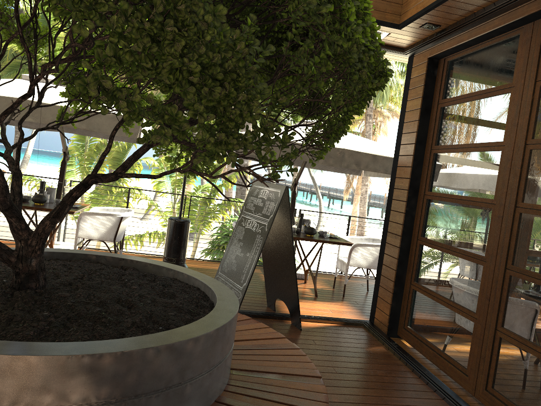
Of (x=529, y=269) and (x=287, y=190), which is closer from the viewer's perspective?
(x=529, y=269)

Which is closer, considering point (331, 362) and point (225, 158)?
point (331, 362)

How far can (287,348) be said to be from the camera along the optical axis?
8.61 feet

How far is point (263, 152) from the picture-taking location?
505cm

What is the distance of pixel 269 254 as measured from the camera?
5.01 m

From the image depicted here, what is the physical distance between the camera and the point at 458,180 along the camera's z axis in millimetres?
4124

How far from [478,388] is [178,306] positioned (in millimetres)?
2565

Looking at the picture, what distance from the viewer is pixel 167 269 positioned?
2766 mm

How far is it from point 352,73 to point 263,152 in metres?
3.48

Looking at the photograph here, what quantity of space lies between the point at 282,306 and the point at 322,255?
17.9m

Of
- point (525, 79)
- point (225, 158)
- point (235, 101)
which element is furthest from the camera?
point (225, 158)

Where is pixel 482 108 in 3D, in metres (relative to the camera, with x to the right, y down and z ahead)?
(1.77, -0.72, 3.91)

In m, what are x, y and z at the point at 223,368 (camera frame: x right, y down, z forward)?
(-0.20, 0.73, 1.97)

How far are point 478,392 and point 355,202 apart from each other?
25.0 meters

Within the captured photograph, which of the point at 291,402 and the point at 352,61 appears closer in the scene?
the point at 352,61

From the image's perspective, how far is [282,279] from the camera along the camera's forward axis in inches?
189

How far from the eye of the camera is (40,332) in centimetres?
165

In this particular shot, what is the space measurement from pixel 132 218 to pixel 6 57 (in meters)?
14.1

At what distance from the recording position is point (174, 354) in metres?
1.64

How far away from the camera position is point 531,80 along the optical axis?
11.0 feet

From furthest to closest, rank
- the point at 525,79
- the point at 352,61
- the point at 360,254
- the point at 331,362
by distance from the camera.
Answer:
the point at 360,254 > the point at 331,362 > the point at 525,79 > the point at 352,61

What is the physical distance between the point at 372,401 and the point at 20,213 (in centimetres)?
259

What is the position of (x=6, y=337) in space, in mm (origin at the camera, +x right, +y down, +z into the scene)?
(-896, 486, 1588)
